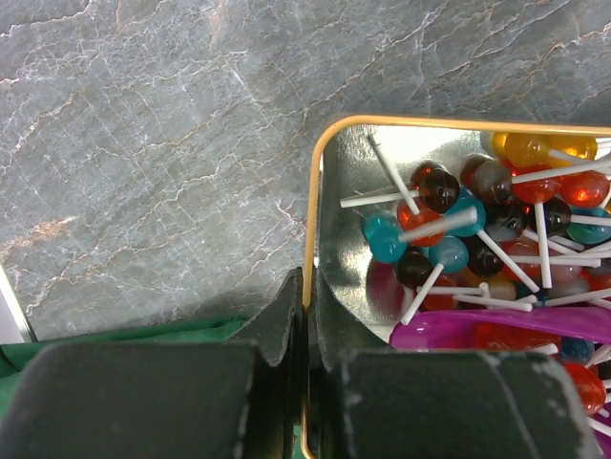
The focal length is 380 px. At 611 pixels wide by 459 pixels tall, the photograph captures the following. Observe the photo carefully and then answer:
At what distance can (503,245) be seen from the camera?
13.9 cm

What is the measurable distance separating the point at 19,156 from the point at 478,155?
0.805ft

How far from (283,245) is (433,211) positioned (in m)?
0.085

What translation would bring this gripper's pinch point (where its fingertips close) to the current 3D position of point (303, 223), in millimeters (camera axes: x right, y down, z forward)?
(-3, -23, 44)

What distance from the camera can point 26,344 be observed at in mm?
262

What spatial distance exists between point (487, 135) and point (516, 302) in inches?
2.53

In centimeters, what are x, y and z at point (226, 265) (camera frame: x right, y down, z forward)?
(-4.7, 1.9, 21.0)

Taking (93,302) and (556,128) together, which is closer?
(556,128)

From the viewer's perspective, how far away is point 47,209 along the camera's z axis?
0.732 feet

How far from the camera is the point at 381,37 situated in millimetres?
159

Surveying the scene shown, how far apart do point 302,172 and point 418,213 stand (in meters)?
0.065

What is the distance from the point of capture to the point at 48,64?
194 millimetres

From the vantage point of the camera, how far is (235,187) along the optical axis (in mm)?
194

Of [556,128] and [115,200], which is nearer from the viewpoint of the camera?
[556,128]

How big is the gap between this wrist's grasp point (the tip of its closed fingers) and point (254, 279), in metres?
0.067

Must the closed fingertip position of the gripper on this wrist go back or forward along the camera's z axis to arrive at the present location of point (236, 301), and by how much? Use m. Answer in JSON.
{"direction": "forward", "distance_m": 0.066}

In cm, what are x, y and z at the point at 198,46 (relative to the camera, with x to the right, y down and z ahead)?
(-5.4, -8.7, 17.6)

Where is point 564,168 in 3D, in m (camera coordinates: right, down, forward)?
(0.083, -0.020, 0.122)

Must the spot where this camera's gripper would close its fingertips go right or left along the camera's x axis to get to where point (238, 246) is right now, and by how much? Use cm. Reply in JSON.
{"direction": "left", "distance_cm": 3.8}

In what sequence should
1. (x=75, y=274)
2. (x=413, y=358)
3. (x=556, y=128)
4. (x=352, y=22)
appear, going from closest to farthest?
(x=413, y=358) < (x=556, y=128) < (x=352, y=22) < (x=75, y=274)

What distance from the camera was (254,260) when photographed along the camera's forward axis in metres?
0.205

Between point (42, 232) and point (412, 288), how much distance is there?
0.223m

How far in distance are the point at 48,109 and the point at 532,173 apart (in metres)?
0.236

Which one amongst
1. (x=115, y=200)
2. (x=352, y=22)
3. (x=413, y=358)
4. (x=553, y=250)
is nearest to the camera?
(x=413, y=358)

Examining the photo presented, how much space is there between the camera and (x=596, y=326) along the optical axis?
0.418 feet

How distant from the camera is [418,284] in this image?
0.497 ft
